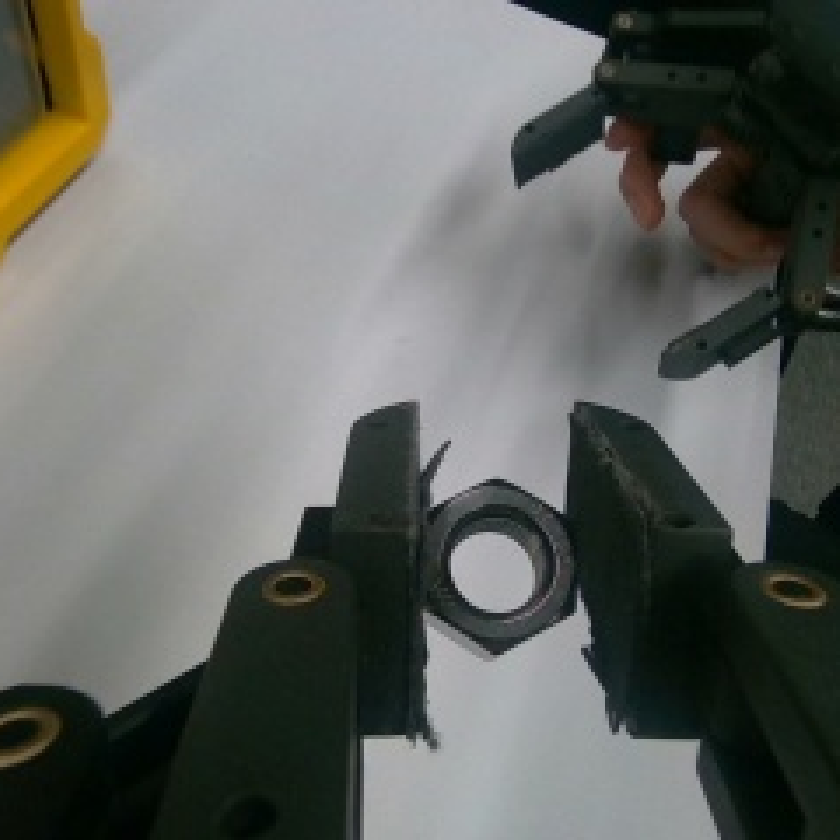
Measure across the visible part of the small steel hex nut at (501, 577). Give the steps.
True span ≈ 1.8 cm
Edges: (458, 498), (534, 636)
Apparent span = sqrt((534 - 458)^2 + (636 - 498)^2) = 158 px
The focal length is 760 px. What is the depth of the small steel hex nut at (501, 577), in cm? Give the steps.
Depth = focal length * true span / apparent span = 760 * 1.8 / 158 = 8.7 cm
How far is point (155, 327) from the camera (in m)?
0.28
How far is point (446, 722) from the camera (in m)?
0.23
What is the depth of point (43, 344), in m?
0.27
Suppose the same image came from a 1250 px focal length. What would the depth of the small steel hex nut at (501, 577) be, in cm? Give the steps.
Depth = focal length * true span / apparent span = 1250 * 1.8 / 158 = 14.2 cm
